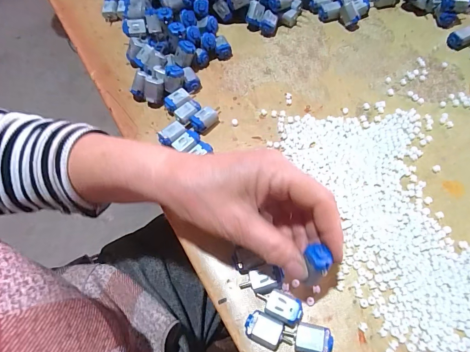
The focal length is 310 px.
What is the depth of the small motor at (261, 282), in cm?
25.2
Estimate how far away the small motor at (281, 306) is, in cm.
24.3
